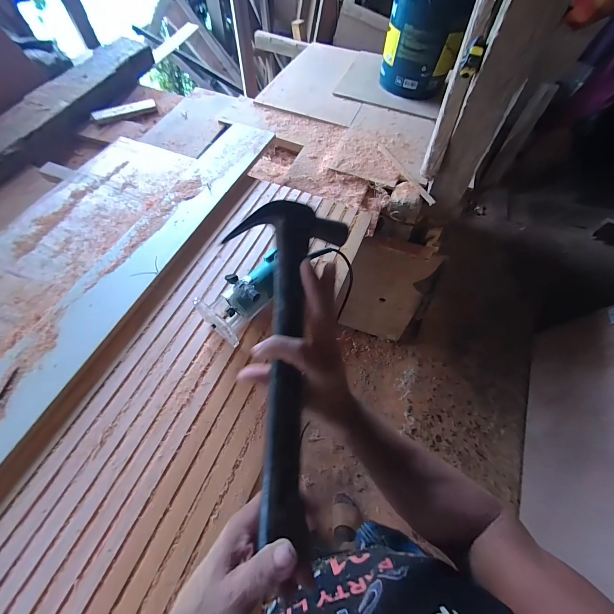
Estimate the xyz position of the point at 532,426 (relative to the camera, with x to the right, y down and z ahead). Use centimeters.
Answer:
(97.2, 51.4, 123.4)

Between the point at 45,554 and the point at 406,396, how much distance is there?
1.259 m

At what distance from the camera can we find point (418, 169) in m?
0.901

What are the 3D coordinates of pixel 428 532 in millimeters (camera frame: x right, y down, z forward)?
(129, 241, 305)

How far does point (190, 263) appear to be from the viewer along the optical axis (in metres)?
0.642

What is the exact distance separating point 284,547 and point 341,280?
19.23 inches

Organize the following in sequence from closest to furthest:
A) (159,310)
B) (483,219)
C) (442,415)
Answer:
(159,310) → (442,415) → (483,219)

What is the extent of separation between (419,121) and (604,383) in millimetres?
1179

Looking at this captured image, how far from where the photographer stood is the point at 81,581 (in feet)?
1.272

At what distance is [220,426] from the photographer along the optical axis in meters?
0.486

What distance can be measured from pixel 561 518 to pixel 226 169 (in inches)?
59.59

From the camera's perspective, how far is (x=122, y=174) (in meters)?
0.774

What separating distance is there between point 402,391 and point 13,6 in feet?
7.144

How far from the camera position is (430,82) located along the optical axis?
1.040m

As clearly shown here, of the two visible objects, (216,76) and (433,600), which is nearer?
(433,600)

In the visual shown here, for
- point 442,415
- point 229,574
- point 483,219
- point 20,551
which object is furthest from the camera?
point 483,219

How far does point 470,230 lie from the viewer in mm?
1664

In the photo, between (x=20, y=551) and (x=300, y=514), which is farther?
(x=20, y=551)

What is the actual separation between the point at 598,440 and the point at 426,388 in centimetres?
58.0

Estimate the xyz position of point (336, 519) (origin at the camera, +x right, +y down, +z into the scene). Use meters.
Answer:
(0.111, 0.814, 1.097)

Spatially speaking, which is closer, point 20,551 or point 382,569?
point 382,569

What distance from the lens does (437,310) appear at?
1.756 metres

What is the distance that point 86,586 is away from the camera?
0.385m
